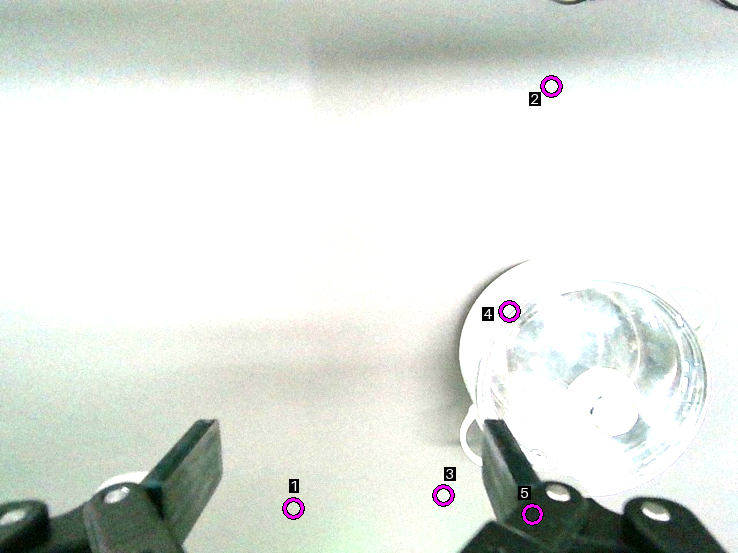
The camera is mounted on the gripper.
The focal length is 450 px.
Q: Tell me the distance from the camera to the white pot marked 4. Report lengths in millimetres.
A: 474
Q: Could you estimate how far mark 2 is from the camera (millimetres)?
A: 541
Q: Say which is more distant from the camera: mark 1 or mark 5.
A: mark 1
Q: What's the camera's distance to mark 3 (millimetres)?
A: 658
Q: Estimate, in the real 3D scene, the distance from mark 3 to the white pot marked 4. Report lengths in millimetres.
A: 344
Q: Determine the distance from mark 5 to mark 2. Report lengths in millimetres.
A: 559
